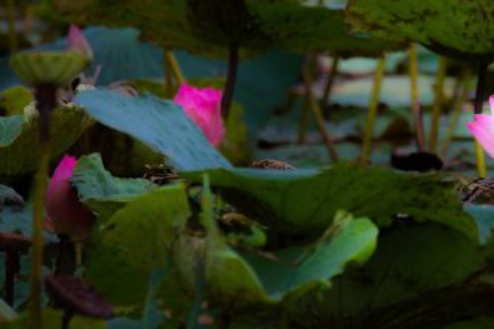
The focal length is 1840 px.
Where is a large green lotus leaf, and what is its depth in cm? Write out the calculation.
Pixel: (336, 194)
Opposite edges: (184, 174), (460, 206)
Size in pixels = sqrt((460 - 184)^2 + (206 - 174)^2) = 278 px
Real size: about 34.6 cm
Depth = focal length * real size / size in pixels = 1840 * 34.6 / 278 = 229.0 cm
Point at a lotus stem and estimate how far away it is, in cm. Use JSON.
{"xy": [37, 224], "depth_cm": 205.5}
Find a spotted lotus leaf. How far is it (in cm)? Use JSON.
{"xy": [473, 12], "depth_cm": 303.2}
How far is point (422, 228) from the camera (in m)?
2.364
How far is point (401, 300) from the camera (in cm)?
232.0
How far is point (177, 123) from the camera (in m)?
2.420
